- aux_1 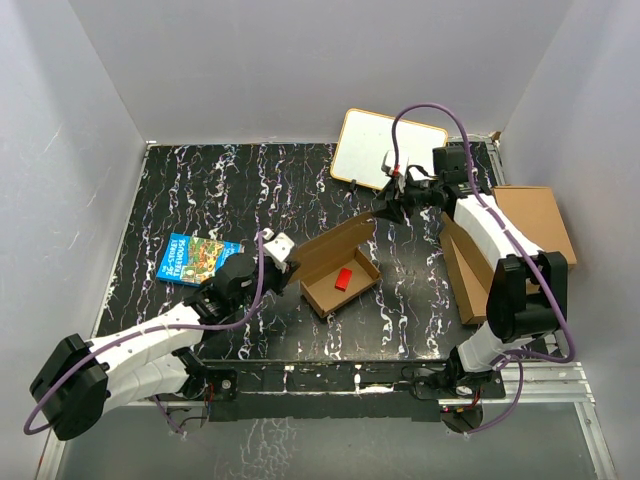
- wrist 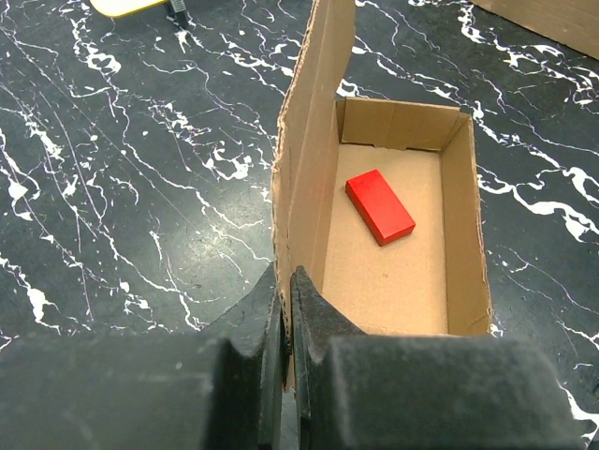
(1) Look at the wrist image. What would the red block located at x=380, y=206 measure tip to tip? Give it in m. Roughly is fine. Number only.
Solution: 0.06
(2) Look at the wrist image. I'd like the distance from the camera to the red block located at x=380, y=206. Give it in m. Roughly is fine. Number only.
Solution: 0.28
